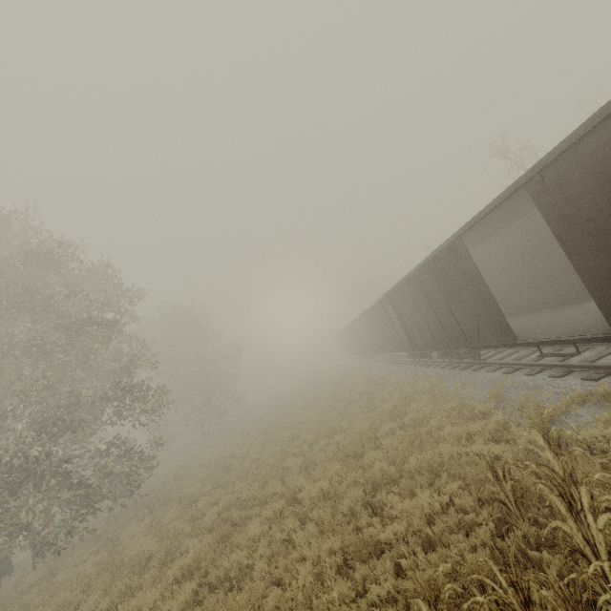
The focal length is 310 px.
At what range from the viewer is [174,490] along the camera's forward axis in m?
16.3

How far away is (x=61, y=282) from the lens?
13.9 meters

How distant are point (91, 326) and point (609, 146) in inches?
653

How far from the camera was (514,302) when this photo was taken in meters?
12.9

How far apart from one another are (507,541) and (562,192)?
596 centimetres

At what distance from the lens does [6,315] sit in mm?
12109

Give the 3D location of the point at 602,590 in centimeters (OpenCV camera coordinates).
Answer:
(311, 298, 320)

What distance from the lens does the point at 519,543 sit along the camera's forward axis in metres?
4.33

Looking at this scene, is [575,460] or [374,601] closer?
[575,460]

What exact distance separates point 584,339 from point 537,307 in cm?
635

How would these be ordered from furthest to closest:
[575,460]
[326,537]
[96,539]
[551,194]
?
[96,539]
[326,537]
[551,194]
[575,460]

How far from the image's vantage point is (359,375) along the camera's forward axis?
2741 cm

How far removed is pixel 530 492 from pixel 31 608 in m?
13.8

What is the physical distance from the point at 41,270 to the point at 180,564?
1312 centimetres

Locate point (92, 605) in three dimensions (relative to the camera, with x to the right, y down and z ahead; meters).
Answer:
(-5.24, 7.37, 7.50)

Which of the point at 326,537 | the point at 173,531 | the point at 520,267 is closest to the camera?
the point at 326,537

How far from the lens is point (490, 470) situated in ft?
16.0

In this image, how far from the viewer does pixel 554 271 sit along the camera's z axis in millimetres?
10492

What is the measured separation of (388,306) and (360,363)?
72.3ft

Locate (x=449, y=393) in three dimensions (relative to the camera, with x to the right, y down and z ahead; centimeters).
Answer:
(554, 340, 1177)

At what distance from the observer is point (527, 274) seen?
38.2ft

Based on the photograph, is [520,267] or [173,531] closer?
[173,531]

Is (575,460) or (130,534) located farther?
(130,534)
